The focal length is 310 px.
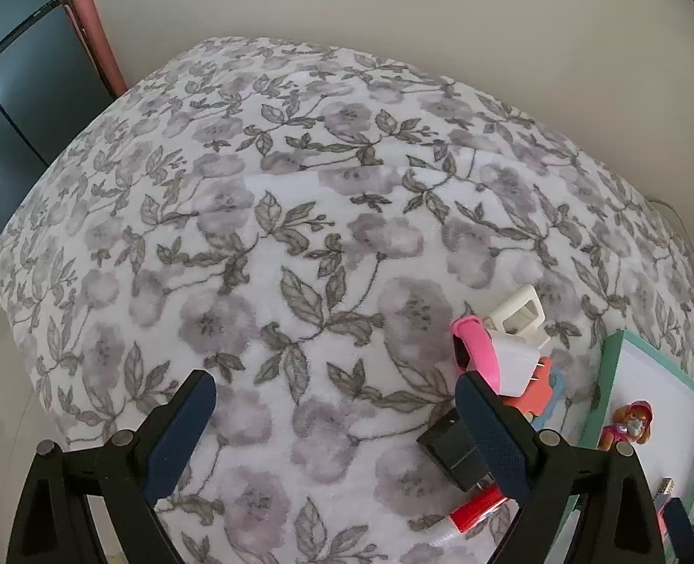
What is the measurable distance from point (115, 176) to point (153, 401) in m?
0.316

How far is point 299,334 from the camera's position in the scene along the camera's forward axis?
23.4cm

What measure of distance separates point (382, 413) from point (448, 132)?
318 mm

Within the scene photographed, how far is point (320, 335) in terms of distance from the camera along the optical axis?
0.234 meters

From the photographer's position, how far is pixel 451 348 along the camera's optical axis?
228 mm

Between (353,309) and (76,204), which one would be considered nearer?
(353,309)

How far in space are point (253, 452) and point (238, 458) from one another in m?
0.014

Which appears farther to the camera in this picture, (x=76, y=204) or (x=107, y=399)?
(x=76, y=204)

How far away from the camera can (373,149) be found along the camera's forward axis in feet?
1.034

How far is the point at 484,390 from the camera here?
0.314ft

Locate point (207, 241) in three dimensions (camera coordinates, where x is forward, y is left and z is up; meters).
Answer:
(0.270, 0.131, 0.039)

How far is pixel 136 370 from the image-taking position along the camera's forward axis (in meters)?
0.219

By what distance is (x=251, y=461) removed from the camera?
19.3 cm

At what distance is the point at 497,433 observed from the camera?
0.257ft

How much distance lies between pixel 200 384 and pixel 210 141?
13.37 inches

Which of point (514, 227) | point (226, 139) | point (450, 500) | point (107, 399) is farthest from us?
point (226, 139)

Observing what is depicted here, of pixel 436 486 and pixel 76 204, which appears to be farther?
pixel 76 204

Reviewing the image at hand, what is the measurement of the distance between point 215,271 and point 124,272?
0.113 metres

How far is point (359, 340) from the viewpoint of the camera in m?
0.232

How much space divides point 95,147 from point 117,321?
368mm

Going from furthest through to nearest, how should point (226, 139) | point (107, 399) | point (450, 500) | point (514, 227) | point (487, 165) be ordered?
point (226, 139)
point (487, 165)
point (514, 227)
point (107, 399)
point (450, 500)

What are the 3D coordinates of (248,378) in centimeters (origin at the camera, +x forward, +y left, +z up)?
(22.0, 7.5, -7.4)

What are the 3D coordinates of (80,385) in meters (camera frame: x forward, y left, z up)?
(0.209, 0.265, -0.103)
